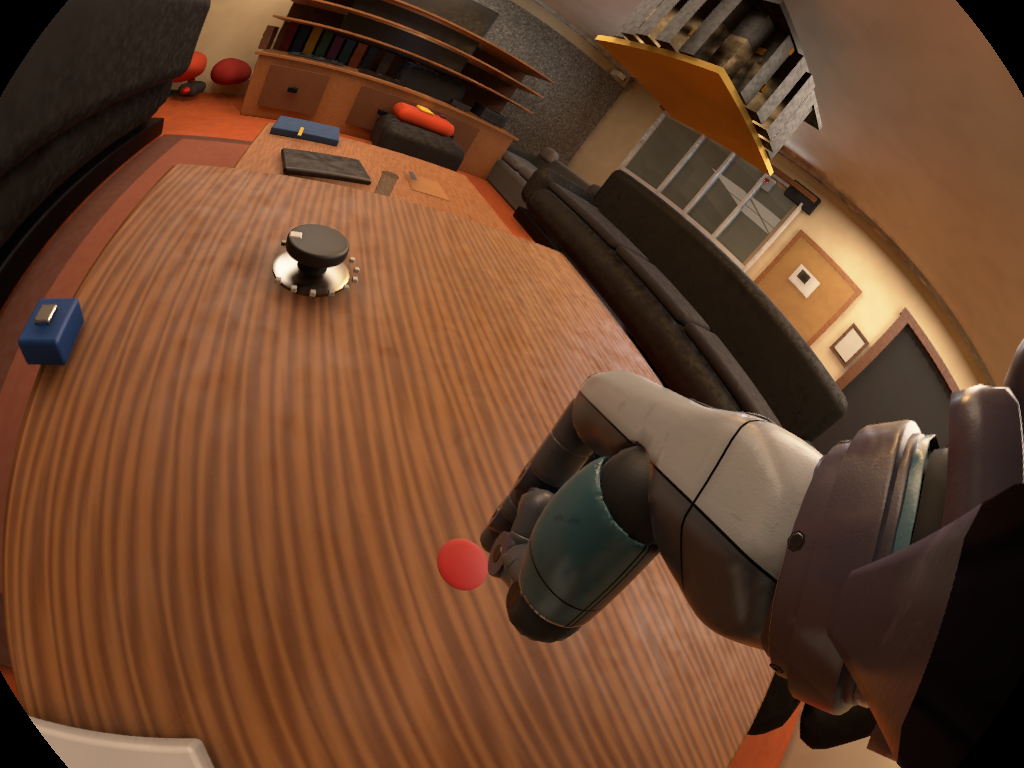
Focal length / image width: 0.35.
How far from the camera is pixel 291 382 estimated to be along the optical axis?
0.244m

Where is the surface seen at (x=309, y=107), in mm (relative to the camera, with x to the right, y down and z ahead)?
(-2215, -3024, 2577)

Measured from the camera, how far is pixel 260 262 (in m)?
0.297

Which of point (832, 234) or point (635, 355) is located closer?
point (635, 355)

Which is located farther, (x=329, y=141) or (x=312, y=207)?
(x=329, y=141)

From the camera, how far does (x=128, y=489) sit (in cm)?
11.9

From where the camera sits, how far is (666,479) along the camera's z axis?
0.259 feet

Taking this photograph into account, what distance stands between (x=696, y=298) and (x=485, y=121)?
345.4 cm

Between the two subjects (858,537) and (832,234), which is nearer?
(858,537)

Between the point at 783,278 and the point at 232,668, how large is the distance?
479.8cm

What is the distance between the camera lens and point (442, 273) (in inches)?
18.62

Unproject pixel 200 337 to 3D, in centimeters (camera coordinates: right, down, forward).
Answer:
(-25.8, -3.8, 21.1)

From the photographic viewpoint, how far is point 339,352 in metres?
0.291

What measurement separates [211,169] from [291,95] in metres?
3.900

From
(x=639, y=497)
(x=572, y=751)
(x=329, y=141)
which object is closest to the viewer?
(x=639, y=497)

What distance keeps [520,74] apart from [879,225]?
17.111 ft

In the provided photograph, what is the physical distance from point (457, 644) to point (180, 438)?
23.2cm

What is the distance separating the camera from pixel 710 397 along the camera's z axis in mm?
2072

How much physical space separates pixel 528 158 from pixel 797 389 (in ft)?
15.446

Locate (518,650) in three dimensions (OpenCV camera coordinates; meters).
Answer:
(0.005, 0.189, 0.202)

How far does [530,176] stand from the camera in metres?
3.749

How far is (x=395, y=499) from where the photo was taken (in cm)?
23.6

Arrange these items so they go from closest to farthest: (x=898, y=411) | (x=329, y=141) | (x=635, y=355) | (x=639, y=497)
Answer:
(x=639, y=497) → (x=635, y=355) → (x=329, y=141) → (x=898, y=411)
